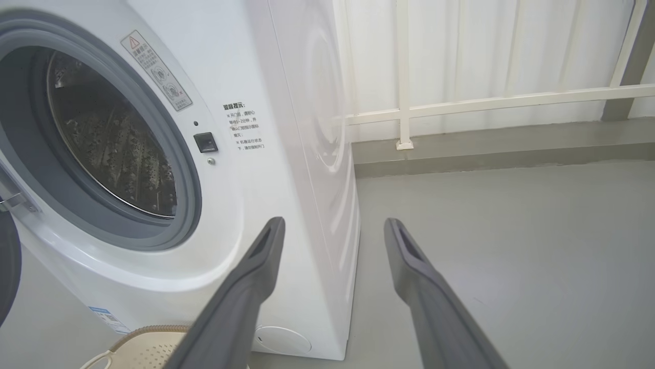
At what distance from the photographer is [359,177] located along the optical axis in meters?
1.15

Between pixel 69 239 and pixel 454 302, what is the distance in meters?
0.64

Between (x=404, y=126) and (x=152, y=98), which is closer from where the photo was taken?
(x=152, y=98)

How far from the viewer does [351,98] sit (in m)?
1.14

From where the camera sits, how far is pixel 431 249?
2.328ft

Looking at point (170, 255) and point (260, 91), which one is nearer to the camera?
point (260, 91)

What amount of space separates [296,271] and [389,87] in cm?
101.4

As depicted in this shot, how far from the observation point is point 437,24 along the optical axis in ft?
3.10

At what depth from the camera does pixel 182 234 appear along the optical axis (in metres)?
0.38

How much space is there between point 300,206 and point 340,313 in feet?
0.86

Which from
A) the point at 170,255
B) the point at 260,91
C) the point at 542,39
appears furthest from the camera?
the point at 542,39

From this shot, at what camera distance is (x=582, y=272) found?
1.833 ft

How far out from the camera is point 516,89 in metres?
1.00

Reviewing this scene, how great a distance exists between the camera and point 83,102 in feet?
1.65

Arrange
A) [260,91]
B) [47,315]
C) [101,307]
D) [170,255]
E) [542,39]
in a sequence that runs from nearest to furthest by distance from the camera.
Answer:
[260,91] < [170,255] < [101,307] < [47,315] < [542,39]

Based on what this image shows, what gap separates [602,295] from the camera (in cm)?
50.5

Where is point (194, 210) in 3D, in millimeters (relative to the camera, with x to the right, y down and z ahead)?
(-183, 7, 345)

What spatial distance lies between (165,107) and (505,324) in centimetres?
69.0

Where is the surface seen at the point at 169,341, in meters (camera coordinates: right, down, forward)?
(-0.313, 0.272, 0.489)

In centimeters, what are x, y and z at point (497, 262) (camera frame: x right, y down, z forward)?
(43.9, 14.6, 63.2)

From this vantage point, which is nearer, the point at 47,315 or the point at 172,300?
the point at 172,300

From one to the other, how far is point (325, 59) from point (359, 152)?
78.8 cm

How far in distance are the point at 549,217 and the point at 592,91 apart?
0.64 m
